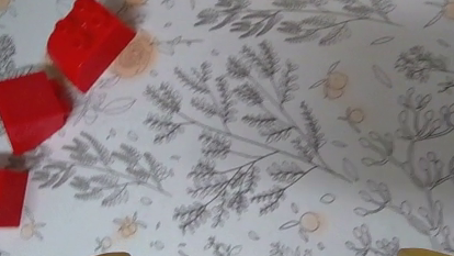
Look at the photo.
- Does the red lego at (x=87, y=39) measure less than 3 inches from side to side?
- yep
- How far is the red lego at (x=87, y=39) from where the picture was taken? No need to be exact. Use a full sentence.
- The estimated depth of the red lego at (x=87, y=39) from the camera is 9 inches.
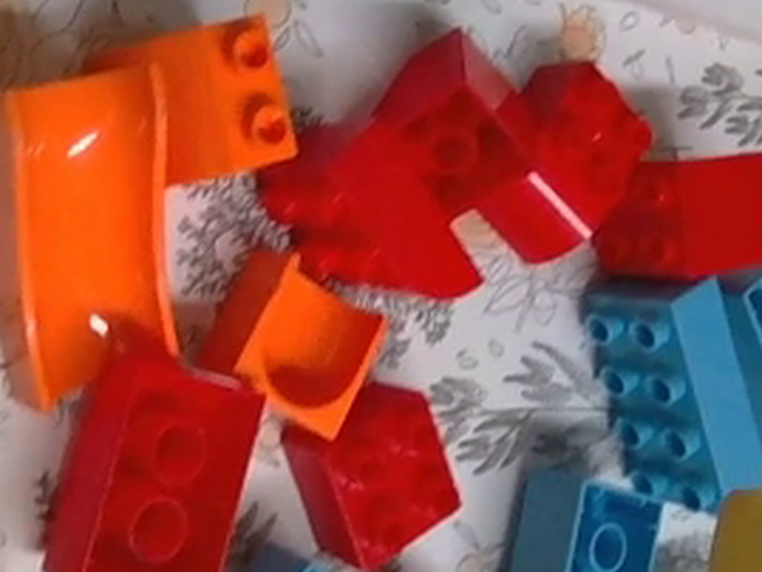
- Does the long blue brick at (x=669, y=366) measure less than 0.7 inches from side to side?
- nope
- How far is the long blue brick at (x=669, y=366) from where the picture was taken? No need to be exact. Use a full sentence.
- The estimated depth of the long blue brick at (x=669, y=366) from the camera is 12 inches.
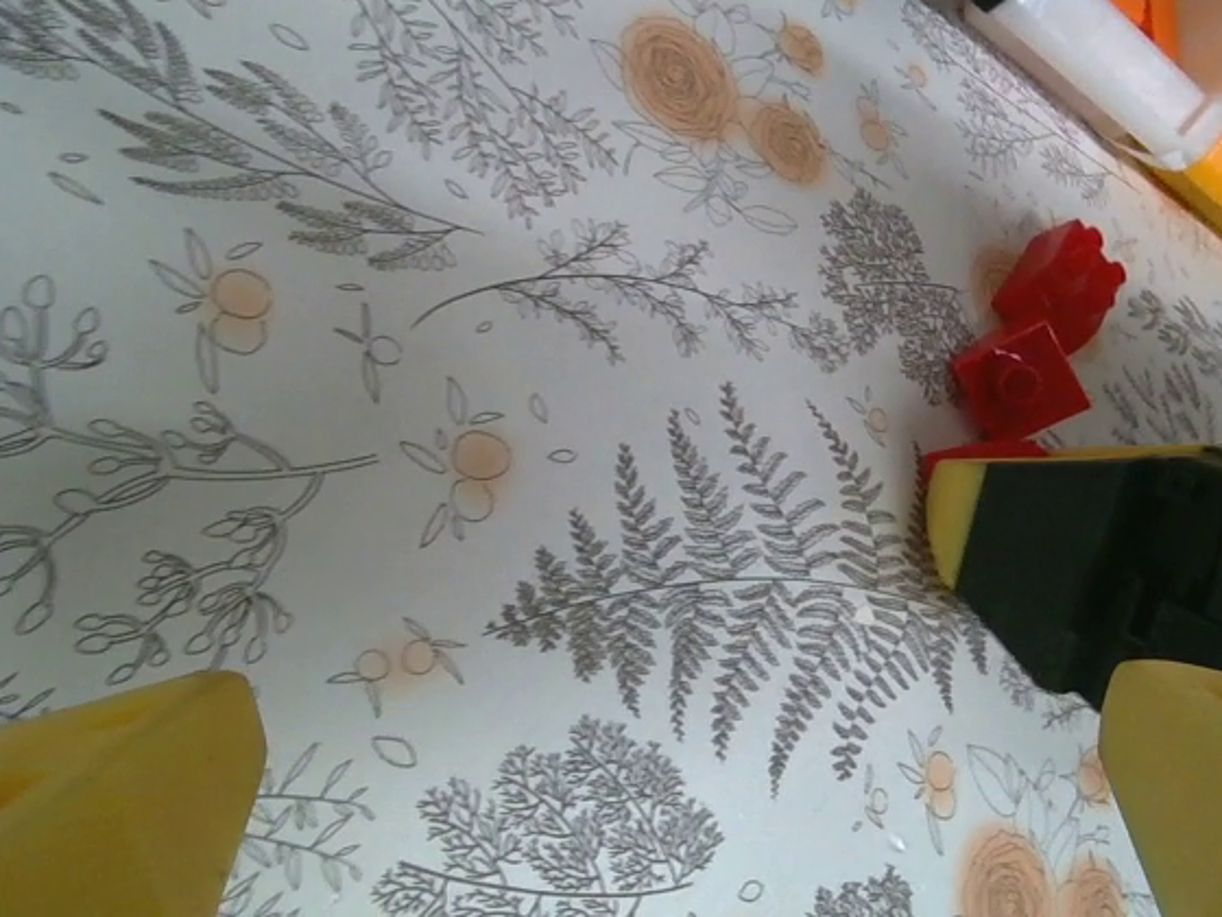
- How far is the red lego at (x=1017, y=380) from where the picture was taken? No need to be exact. Use a full sentence.
- The estimated depth of the red lego at (x=1017, y=380) from the camera is 11 inches.
